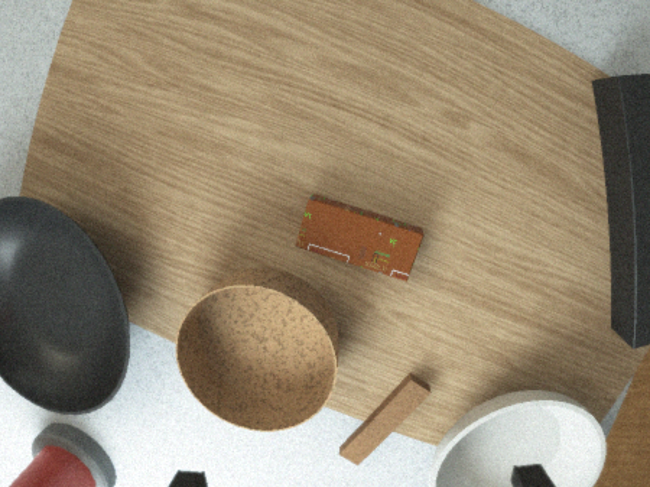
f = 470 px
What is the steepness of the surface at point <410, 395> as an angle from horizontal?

1 deg.

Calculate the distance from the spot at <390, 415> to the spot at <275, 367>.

8.9 cm.

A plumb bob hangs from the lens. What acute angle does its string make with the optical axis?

15 deg.

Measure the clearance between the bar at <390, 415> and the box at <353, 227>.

7.4 cm.

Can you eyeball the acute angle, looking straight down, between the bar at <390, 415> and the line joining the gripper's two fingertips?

53 deg.

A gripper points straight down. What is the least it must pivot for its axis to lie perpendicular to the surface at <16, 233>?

37 deg.

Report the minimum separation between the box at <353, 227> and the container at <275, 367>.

2.2 cm.

